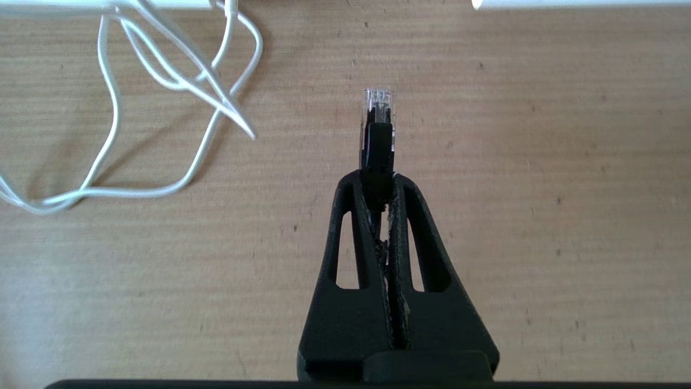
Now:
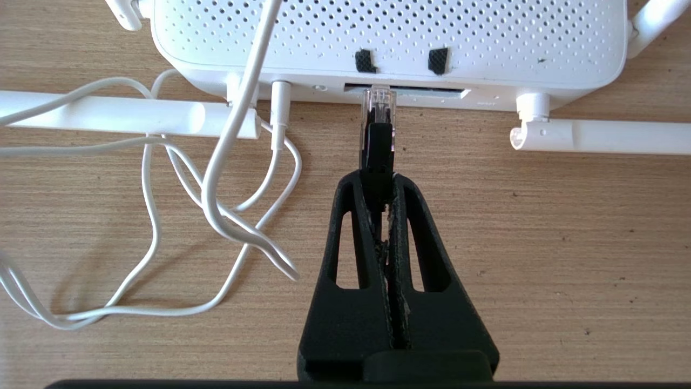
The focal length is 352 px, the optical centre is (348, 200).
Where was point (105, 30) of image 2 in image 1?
out of view
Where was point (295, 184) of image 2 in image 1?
[257, 64]
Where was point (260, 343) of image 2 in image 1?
[232, 221]
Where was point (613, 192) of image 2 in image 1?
[584, 59]
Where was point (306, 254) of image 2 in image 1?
[272, 132]
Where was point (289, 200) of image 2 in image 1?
[252, 80]
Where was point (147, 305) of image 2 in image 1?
[120, 187]
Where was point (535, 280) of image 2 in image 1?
[504, 150]
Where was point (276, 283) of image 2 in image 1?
[244, 162]
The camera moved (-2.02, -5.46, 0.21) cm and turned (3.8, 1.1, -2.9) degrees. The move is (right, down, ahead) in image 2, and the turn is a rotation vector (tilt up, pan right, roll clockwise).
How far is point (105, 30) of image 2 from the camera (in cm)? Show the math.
Same point in image 1: out of view, so can't triangulate
Estimated depth ~ 18.7 cm
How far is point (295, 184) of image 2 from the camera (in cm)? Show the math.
Same point in image 1: (257, 64)
Lens distortion: small
Corrected for the turn = (257, 64) rotated by (-3.8, -1.1, 2.9) degrees = (258, 85)
Shift in y = 85 - 184 = -99 px
Pixels from centre = 85 - 200 = -115 px
Depth = (focal length * move down - pixels from centre * move ahead) / shift = (352 * (-5.46) - (-115) * 0.21) / (-99) = (-1921.92 - (-24.15)) / (-99) = -1897.77 / (-99) = 19.2 cm
